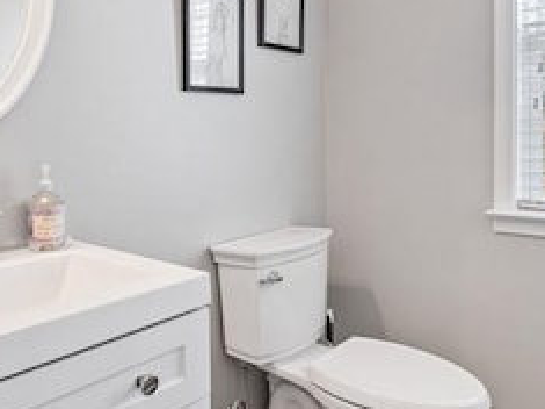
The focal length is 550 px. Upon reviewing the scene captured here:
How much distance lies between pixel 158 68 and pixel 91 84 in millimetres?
237

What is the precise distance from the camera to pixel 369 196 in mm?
2149

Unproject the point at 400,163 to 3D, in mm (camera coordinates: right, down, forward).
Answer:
(461, -166, 2053)

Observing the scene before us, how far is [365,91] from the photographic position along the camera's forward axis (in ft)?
6.88

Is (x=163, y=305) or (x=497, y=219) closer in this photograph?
(x=163, y=305)

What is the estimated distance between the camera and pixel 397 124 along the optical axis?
2037 millimetres

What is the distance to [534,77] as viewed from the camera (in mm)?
1791

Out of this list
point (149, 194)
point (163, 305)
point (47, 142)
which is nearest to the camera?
point (163, 305)

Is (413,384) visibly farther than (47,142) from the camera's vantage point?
Yes

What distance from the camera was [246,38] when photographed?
182cm

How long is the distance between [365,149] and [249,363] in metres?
0.90

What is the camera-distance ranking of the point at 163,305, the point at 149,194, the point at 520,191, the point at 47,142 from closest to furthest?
the point at 163,305
the point at 47,142
the point at 149,194
the point at 520,191

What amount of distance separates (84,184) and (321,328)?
0.97 metres

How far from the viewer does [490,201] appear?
6.19 feet

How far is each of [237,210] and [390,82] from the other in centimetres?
75

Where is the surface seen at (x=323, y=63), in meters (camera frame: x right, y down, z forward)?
(0.20, -0.58, 2.19)

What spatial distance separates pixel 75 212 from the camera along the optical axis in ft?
4.52

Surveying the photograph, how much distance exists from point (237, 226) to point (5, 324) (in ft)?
3.59

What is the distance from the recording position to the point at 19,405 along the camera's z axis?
0.80 metres

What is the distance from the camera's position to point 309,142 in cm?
216

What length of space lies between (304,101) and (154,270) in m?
1.21

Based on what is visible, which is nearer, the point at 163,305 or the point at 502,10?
the point at 163,305

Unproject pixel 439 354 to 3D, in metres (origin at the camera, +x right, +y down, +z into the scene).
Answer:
(0.58, 0.51, 2.06)
